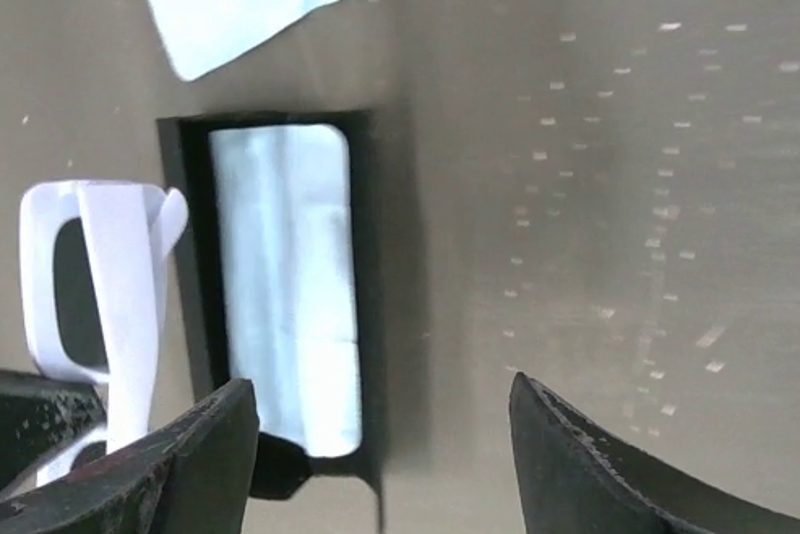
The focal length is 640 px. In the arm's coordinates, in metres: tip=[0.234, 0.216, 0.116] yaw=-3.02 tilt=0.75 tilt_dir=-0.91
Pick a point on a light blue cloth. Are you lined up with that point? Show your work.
Light blue cloth: at (283, 176)
Where the gripper would land if lowered straight down: (506, 298)
Error right in the picture ≈ -0.090 m
Error up in the picture ≈ 0.043 m
Picture right, in the arm's axes = (cos(yaw), sin(yaw)) = (cos(-3.02), sin(-3.02)) = (-0.993, -0.121)
Picture up, in the arm's axes = (-sin(yaw), cos(yaw)) = (0.121, -0.993)
Move = error right * picture right + error up * picture up = -0.090 * (-0.993, -0.121) + 0.043 * (0.121, -0.993) = (0.095, -0.032) m
Goal = tip + move = (0.234, 0.216) + (0.095, -0.032) = (0.329, 0.184) m
Distance to move = sqrt(0.095^2 + (-0.032)^2) = 0.100 m
Lined up (within 0.02 m)? 0.100 >= 0.02, so no
